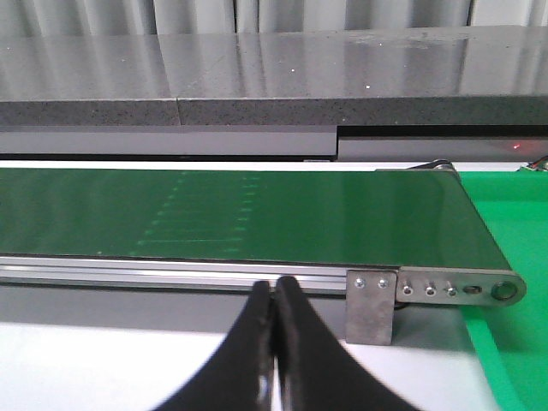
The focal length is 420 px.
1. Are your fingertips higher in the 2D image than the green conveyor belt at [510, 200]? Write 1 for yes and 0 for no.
0
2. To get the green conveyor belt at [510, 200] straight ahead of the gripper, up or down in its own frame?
down
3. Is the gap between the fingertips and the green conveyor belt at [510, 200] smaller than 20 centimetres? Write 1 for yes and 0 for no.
0
